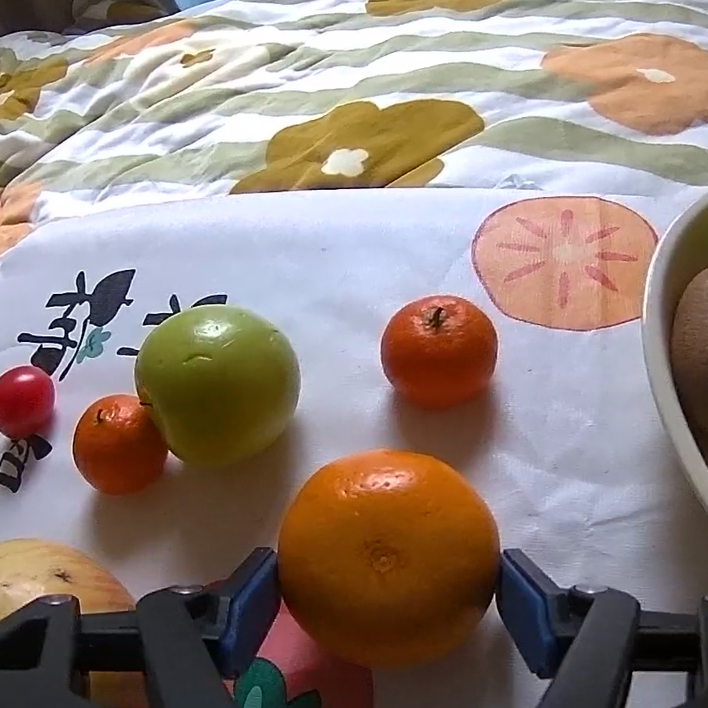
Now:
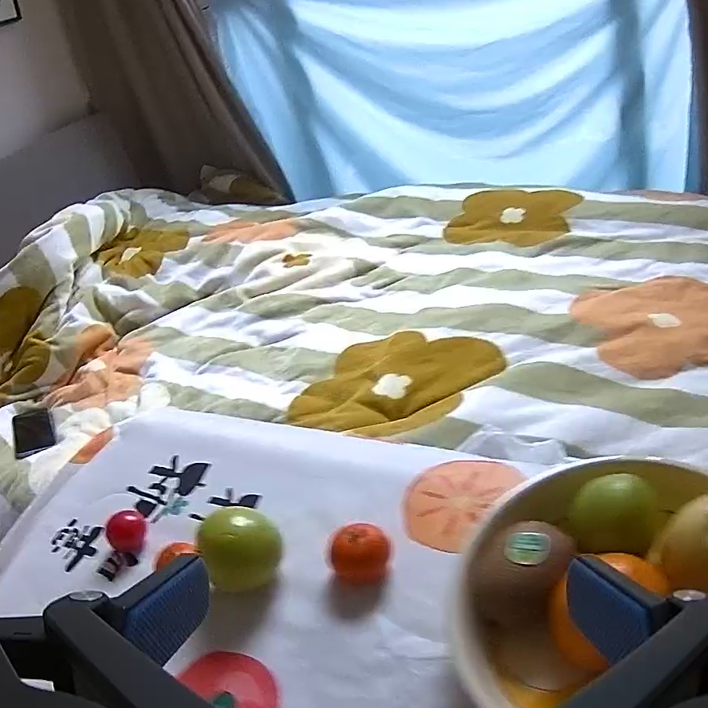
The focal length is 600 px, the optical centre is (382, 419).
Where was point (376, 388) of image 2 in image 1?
[326, 168]
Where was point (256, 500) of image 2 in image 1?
[223, 302]
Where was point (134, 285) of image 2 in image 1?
[11, 127]
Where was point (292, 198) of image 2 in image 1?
[180, 9]
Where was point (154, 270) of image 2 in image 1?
[31, 107]
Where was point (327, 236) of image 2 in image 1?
[228, 30]
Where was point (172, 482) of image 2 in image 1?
[82, 310]
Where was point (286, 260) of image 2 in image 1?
[184, 60]
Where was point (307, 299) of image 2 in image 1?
[218, 93]
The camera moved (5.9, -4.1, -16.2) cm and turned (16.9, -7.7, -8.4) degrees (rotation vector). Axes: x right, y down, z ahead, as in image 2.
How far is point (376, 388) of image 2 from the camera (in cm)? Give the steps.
In image 1: (326, 168)
Lens distortion: too large to triangulate
Estimated depth ≈ 82.1 cm
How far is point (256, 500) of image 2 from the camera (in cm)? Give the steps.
In image 1: (223, 302)
Lens distortion: small
Corrected for the turn = (223, 302) rotated by (-16.9, 7.7, 8.4) degrees = (314, 466)
Disparity in x = 314 − 256 = 58 px
Pixels from centre = 314 − 382 = -68 px
Depth = (focal length × move right − pixels from centre × move ahead) / disparity = (600 × 5.9 − (-68) × (-16.2)) / 58 = (3540 − 1101.6) / 58 = 2438.4 / 58 = 42.0 cm
